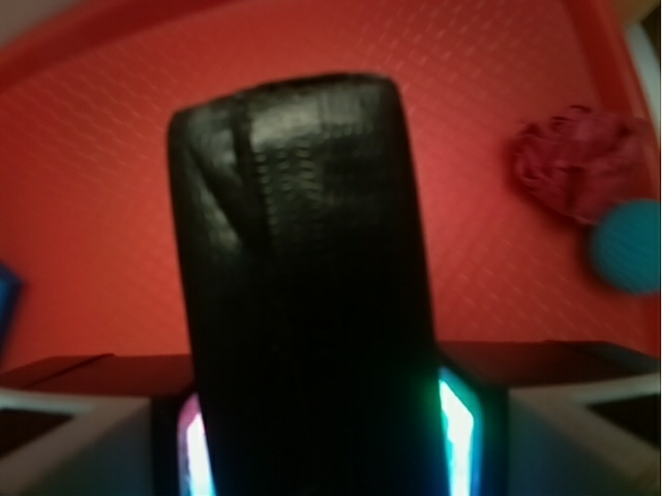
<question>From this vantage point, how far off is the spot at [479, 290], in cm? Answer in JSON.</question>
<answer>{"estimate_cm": 16.0}</answer>
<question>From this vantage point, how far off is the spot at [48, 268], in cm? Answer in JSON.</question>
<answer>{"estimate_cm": 17.2}</answer>
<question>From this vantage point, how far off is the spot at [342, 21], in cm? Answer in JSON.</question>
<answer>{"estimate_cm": 16.3}</answer>
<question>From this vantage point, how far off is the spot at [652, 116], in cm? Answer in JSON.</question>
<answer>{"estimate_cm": 14.0}</answer>
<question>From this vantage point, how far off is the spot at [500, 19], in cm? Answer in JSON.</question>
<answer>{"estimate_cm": 15.9}</answer>
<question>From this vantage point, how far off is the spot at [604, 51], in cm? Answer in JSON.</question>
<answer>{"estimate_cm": 14.5}</answer>
